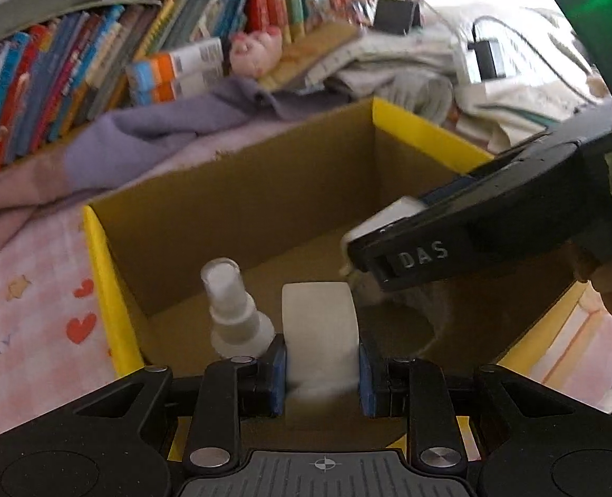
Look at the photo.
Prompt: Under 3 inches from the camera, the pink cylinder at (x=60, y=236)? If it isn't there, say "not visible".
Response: not visible

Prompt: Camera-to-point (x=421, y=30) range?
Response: About 23.9 inches

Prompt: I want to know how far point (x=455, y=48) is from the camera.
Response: About 20.0 inches

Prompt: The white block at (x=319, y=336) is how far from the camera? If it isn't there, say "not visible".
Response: About 5.1 inches

